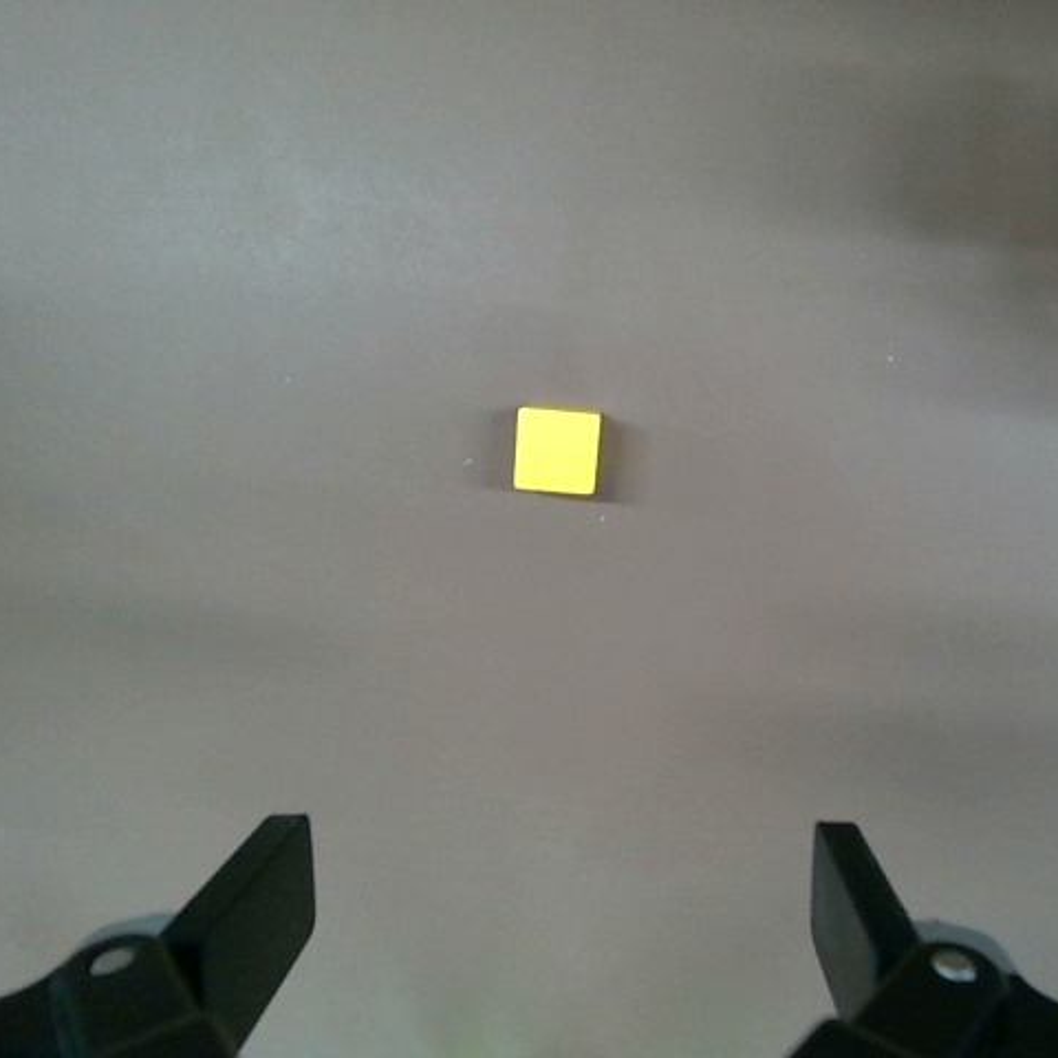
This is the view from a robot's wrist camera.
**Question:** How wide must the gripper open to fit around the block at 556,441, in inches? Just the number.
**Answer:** 1.9

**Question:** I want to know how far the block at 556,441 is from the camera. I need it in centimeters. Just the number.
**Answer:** 51.9

